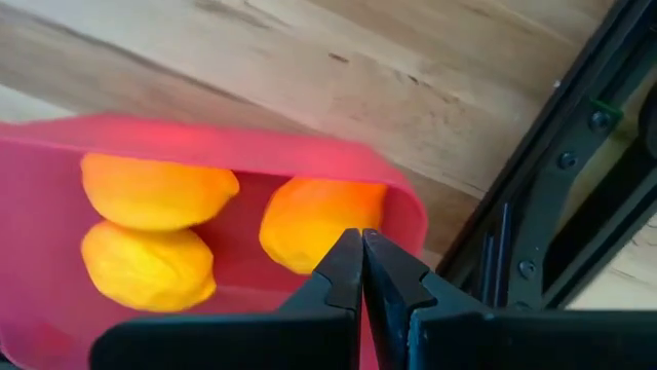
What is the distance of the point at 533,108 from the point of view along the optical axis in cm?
17.0

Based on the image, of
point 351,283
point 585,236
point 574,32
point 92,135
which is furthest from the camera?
point 585,236

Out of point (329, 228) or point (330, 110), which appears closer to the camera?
point (329, 228)

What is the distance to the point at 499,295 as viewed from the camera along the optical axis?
15.5 cm

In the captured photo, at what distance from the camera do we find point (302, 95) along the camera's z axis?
0.171 meters

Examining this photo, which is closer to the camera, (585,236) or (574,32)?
(574,32)

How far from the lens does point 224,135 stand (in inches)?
6.49

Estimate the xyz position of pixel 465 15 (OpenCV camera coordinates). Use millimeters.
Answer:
(61, -79, 154)

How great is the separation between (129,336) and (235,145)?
0.122 meters

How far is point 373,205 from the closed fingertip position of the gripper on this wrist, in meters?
0.050

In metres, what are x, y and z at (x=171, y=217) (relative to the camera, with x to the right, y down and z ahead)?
(-0.075, 0.015, 0.153)

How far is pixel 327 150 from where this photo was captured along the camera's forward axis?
0.525 ft

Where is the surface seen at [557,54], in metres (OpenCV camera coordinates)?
(0.108, -0.063, 0.159)

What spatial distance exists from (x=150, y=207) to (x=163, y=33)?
8.5 cm

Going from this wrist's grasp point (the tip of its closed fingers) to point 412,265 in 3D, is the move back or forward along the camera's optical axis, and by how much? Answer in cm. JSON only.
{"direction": "back", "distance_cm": 3.3}

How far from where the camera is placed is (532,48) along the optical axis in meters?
0.158

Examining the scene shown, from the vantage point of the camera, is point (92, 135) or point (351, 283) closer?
point (351, 283)

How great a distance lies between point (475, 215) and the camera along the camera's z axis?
0.638 feet

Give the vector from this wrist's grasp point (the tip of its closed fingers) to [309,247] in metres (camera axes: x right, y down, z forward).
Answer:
(-0.022, 0.010, 0.045)

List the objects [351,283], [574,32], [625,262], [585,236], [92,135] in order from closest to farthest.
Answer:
1. [351,283]
2. [92,135]
3. [574,32]
4. [585,236]
5. [625,262]

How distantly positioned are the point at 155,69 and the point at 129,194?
67mm

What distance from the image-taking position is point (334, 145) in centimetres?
17.0

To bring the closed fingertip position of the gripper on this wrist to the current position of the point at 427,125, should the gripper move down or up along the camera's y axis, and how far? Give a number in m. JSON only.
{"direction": "up", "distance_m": 0.050}

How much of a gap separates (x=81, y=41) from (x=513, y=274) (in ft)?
0.784

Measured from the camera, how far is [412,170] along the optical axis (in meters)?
0.187

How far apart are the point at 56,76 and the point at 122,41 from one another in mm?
43
